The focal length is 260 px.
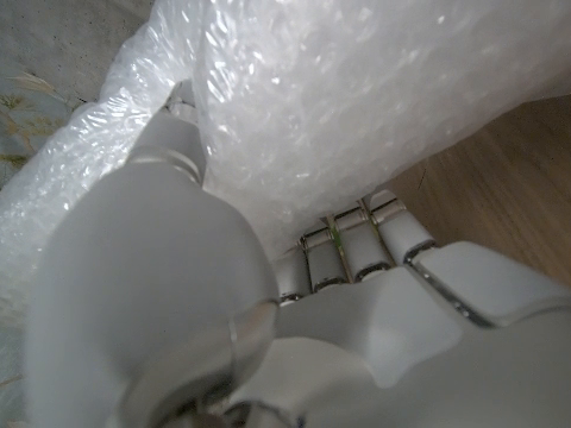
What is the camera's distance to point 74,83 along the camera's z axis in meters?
0.877

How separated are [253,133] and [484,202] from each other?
0.611 feet

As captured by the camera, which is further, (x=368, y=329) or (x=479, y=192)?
(x=479, y=192)

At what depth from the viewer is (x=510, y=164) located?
0.182 metres

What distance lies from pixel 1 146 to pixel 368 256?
0.790 metres

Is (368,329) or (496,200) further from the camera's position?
(496,200)

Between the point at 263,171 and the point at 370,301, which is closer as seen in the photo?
the point at 370,301

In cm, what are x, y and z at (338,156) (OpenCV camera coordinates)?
(1.9, -1.9, 9.3)

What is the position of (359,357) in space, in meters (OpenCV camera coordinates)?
(0.016, 0.028, 0.056)

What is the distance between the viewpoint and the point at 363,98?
0.084m

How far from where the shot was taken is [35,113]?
672mm

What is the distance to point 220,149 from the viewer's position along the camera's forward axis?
0.094 metres

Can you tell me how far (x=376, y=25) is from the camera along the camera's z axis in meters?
0.076

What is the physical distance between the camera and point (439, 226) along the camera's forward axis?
218mm

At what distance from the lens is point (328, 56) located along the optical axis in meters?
0.081

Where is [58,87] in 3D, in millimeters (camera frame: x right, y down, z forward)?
(-726, -373, 891)

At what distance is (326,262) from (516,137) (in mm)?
187

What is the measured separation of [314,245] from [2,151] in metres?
0.754

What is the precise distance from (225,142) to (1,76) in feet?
3.144

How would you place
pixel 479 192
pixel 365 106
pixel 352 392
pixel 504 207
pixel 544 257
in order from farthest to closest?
pixel 479 192
pixel 504 207
pixel 544 257
pixel 365 106
pixel 352 392

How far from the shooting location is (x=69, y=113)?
720 millimetres

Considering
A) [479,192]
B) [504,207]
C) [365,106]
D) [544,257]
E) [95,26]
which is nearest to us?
[365,106]

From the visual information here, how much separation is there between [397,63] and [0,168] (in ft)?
2.431
